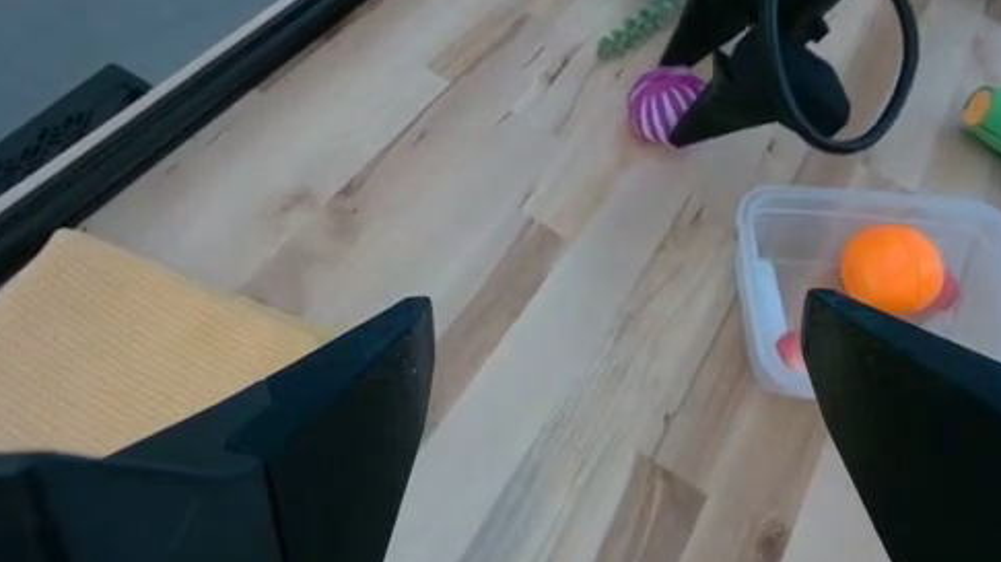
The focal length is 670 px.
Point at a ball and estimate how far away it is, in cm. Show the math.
Pixel: (664, 93)
Edge pixels: (638, 137), (679, 68)
Apparent span = √((679 - 638)² + (137 - 68)²) = 80 px
Real span ≈ 5.2 cm
Distance = focal length × real span / apparent span = 670 × 5.2 / 80 = 43.5 cm
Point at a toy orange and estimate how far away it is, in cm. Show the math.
Pixel: (892, 272)
Edge pixels: (841, 269), (944, 269)
Apparent span = 944 - 841 = 103 px
Real span ≈ 5.5 cm
Distance = focal length × real span / apparent span = 670 × 5.5 / 103 = 35.8 cm
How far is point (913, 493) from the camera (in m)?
0.078
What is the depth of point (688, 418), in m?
0.354
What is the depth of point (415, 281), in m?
0.374
